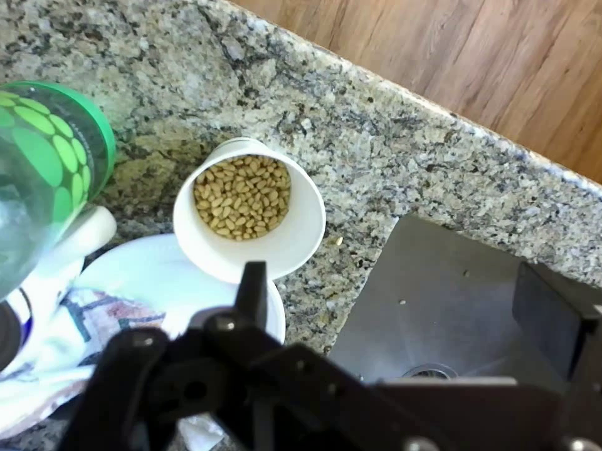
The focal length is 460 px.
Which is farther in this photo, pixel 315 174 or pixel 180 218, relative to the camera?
pixel 315 174

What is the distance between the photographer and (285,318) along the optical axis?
430mm

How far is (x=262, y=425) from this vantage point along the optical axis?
0.319 ft

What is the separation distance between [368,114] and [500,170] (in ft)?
0.455

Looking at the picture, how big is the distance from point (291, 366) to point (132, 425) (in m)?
0.031

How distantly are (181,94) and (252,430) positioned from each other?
295 mm

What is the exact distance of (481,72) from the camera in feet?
4.278

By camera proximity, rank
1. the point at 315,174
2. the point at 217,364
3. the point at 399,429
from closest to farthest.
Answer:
the point at 399,429 → the point at 217,364 → the point at 315,174

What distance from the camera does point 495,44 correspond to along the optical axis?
1.283m

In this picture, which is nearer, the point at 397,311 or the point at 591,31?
the point at 397,311

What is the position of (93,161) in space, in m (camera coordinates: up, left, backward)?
(0.037, 0.121, -0.270)

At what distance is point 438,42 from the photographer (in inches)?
49.13

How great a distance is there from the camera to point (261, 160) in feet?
1.084

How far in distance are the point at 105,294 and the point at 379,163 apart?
0.817 ft

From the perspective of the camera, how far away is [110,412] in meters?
0.085

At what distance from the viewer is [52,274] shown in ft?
0.962

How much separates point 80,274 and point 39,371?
0.078m

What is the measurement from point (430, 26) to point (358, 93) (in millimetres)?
1005

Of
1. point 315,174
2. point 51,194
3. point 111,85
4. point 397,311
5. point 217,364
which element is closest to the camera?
point 217,364

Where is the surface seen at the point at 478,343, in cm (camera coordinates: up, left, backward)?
(-17.8, -26.6, -69.0)

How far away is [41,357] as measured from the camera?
0.334 meters

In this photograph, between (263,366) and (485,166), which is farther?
(485,166)

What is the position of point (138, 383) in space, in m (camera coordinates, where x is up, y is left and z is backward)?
(-0.032, 0.033, -0.093)
